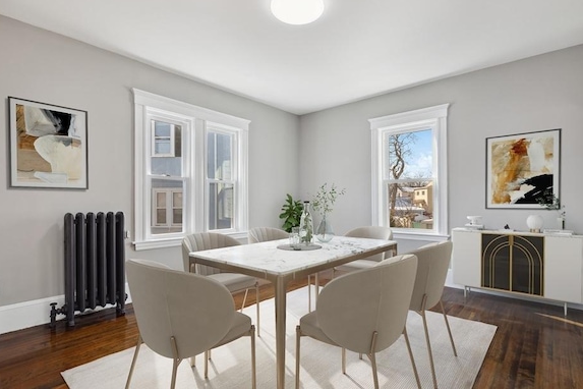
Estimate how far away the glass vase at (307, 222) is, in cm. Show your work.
Edges: (306, 200), (306, 244)
Physical size ≈ 33.1 cm
Size in the image = 244 − 200 = 44 px
Focal length ≈ 310 px
Distance from the camera = focal length × physical size / size in the image = 310 × 33.1 / 44 = 233.2 cm
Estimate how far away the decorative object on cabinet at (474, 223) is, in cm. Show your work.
Edges: (464, 225), (483, 225)
Physical size ≈ 23.2 cm
Size in the image = 483 − 464 = 19 px
Distance from the camera = focal length × physical size / size in the image = 310 × 23.2 / 19 = 378.5 cm
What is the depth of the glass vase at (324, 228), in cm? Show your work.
Edges: (321, 215), (329, 241)
Physical size ≈ 23.2 cm
Size in the image = √((329 − 321)² + (241 − 215)²) = 27 px
Distance from the camera = focal length × physical size / size in the image = 310 × 23.2 / 27 = 266.4 cm
